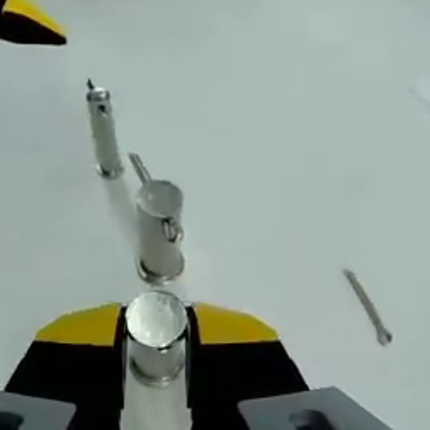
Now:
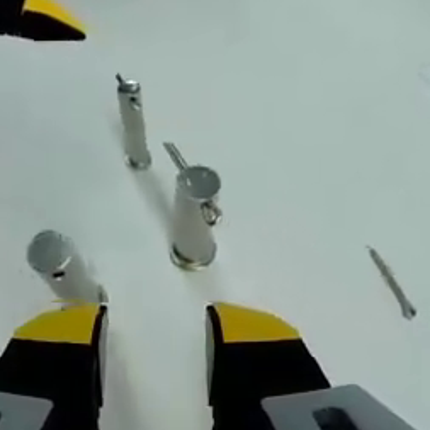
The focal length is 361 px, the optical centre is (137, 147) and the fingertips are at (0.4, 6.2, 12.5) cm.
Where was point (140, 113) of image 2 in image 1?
[109, 121]
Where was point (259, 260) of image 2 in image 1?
[228, 276]
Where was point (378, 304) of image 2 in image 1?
[353, 326]
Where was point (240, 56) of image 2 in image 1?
[222, 65]
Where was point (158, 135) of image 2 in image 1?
[132, 143]
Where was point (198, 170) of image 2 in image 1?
[160, 184]
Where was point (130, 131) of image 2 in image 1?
[99, 140]
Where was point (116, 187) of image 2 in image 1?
[87, 196]
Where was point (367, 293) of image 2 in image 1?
[343, 314]
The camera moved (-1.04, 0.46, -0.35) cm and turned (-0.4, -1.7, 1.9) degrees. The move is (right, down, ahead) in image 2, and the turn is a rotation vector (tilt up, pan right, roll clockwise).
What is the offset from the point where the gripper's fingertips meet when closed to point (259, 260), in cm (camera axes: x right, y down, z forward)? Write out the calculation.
Same point in image 1: (228, 276)
Lens distortion: too large to triangulate
Depth by eye ≈ 18.7 cm
Right of the camera ≈ 6.8 cm
Down from the camera ≈ 6.4 cm
From the fingertips = (right, down, depth) − fingertips = (6.8, 6.4, 18.7) − (0.4, 6.2, 12.5) = (6.4, 0.2, 6.2) cm
Between the fingers? no
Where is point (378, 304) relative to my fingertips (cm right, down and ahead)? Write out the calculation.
Same point in image 1: (353, 326)
Lens distortion: significant, but it mostly cancels in the depth
Without the rotation = (353, 326) rotated by (0.4, 1.7, -1.9) degrees = (373, 319)
Shift in y = 319 − 304 = 15 px
Pixels from centre = 319 − 147 = 172 px
Depth = (focal length × move down − pixels from centre × move ahead) ÷ shift = (361 × 0.46 − 172 × (-0.35)) ÷ 15 = (166.06 − (-60.2)) ÷ 15 = 226.26 ÷ 15 = 15.1 cm
Right of the camera ≈ 13.1 cm
Down from the camera ≈ 8.6 cm
From the fingertips = (right, down, depth) − fingertips = (13.1, 8.6, 15.1) − (0.4, 6.2, 12.5) = (12.7, 2.4, 2.6) cm
Between the fingers? no
